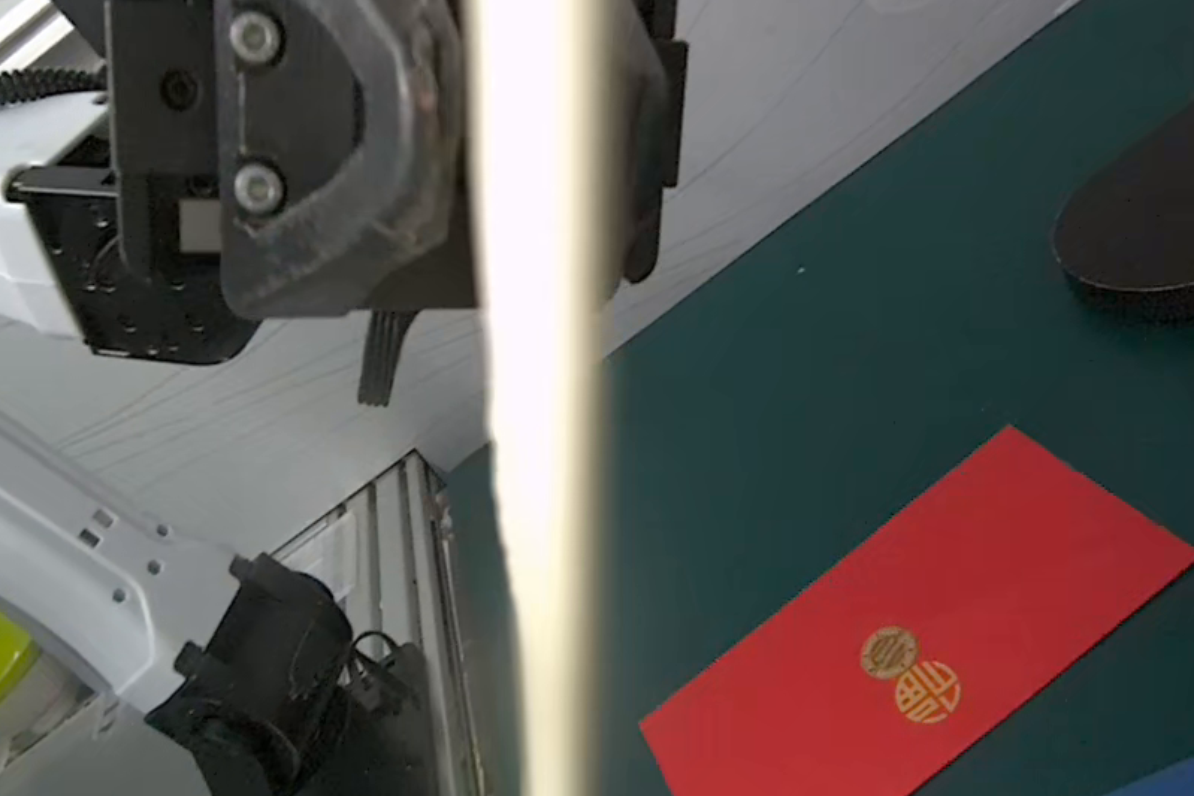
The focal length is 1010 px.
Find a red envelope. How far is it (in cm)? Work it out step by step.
Location: (828, 716)
Edge pixels: (831, 570), (972, 744)
Size in the image = √((972 - 831)² + (744 - 570)²) = 224 px
True size ≈ 9.7 cm
Depth = focal length · true size / size in the image = 1010 · 9.7 / 224 = 43.7 cm
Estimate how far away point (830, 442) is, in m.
0.54
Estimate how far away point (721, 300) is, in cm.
70.4
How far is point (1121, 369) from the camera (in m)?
0.47
